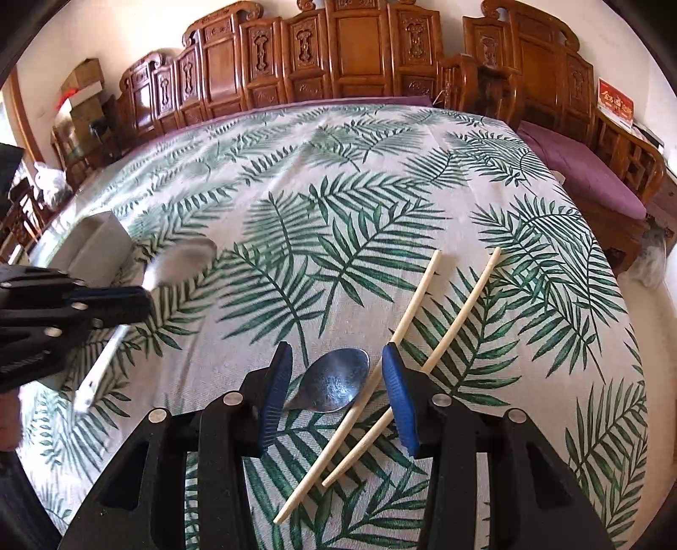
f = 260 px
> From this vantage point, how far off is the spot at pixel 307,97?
95.1 cm
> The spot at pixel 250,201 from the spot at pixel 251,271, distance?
9.9 cm
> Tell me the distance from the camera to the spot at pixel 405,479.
9.6 cm
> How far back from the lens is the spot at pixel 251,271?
18.7 cm
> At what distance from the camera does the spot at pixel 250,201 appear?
24.7 cm
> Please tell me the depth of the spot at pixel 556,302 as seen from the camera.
14.0 cm
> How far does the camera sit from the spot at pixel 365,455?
10.7 cm
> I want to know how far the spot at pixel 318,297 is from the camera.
16.7 cm
